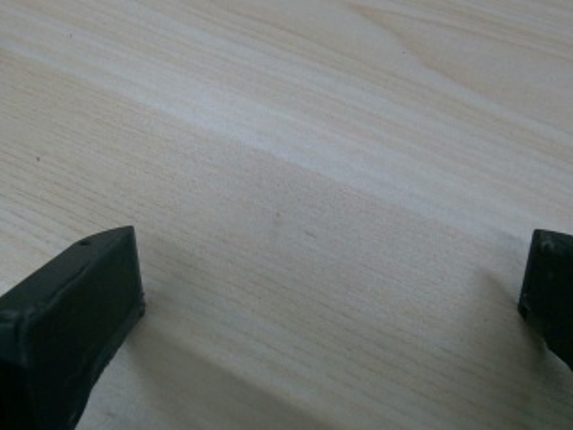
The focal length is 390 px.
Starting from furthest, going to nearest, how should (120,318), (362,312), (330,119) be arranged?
(330,119)
(362,312)
(120,318)

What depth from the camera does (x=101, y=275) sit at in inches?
2.70

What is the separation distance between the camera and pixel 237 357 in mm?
92

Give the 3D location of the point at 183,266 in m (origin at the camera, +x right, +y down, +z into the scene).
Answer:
(-0.027, 0.013, 0.101)

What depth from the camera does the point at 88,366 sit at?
66 mm

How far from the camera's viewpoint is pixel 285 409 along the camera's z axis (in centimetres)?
8.7

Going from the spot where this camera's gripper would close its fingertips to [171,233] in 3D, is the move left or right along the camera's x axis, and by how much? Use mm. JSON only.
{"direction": "left", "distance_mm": 42}

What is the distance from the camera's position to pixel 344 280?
0.325ft

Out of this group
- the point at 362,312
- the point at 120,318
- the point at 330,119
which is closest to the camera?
the point at 120,318

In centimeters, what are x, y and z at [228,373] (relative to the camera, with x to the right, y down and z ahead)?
(-1.3, 3.7, 9.1)

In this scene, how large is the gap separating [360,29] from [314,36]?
0.02 m

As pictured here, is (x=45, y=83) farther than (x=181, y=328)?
Yes

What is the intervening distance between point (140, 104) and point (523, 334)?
4.93 inches

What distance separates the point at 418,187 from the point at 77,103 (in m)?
0.11

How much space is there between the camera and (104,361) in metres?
0.07

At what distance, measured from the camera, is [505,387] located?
0.09 metres

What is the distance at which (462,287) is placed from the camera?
0.10 meters

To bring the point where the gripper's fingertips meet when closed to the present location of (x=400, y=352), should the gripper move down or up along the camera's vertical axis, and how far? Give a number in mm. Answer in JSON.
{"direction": "down", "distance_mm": 26}

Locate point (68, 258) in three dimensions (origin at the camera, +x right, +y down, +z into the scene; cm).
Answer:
(-3.8, 0.8, 6.8)

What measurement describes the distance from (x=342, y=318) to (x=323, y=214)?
28 mm

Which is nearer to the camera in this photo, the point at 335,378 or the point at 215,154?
the point at 335,378

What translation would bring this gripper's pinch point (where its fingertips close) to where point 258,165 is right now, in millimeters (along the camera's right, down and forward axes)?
(-19, -21, 1)

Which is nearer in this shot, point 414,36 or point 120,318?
point 120,318

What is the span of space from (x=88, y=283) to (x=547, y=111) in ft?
0.44

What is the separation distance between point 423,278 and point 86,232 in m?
0.09

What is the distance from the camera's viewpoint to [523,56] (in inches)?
5.12

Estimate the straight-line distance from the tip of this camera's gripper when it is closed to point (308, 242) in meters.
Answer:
0.01
